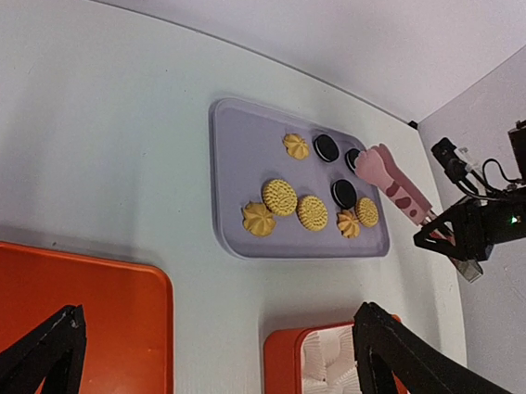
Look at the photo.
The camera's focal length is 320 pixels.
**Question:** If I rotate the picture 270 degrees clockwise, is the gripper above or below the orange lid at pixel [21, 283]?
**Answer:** Above

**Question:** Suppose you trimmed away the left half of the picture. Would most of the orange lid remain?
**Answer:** No

